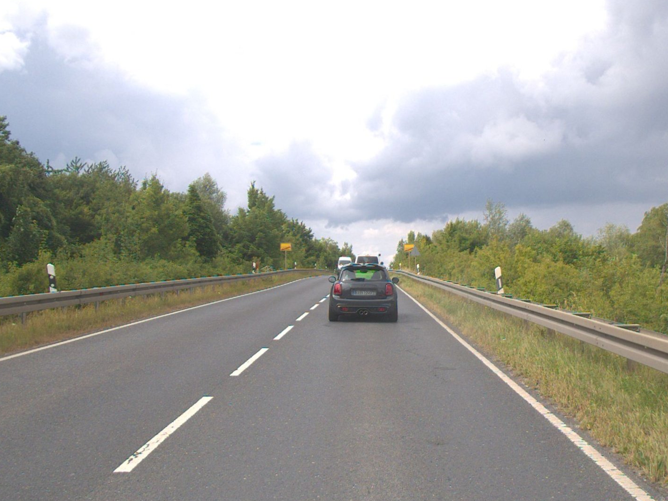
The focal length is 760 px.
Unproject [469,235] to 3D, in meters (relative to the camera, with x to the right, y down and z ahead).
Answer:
(12.84, -1.36, 71.19)

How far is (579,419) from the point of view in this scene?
23.7ft

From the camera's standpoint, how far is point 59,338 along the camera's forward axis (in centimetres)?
1414

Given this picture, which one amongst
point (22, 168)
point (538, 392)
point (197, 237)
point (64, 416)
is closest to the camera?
point (64, 416)

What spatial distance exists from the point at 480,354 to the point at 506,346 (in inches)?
17.9

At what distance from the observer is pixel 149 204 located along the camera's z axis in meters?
37.1

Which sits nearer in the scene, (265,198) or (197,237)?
(197,237)

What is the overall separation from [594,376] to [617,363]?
2.61ft

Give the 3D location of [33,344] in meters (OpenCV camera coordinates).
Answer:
(-5.06, 1.52, 13.10)

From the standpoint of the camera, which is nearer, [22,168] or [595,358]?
[595,358]

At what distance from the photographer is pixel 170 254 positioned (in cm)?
3800

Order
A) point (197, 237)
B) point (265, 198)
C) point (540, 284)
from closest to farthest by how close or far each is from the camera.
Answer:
1. point (540, 284)
2. point (197, 237)
3. point (265, 198)

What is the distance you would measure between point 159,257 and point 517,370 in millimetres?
28030

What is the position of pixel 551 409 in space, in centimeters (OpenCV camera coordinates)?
(225, 157, 771)

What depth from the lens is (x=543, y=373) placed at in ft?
31.0

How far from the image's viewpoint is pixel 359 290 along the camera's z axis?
1847 cm

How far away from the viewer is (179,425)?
23.3 feet

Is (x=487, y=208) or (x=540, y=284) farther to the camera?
(x=487, y=208)

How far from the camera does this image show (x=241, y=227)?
74.7 meters

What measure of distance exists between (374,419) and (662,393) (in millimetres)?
2733

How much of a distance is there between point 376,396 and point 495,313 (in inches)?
347

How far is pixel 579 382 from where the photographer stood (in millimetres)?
8243

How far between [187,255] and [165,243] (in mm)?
3782
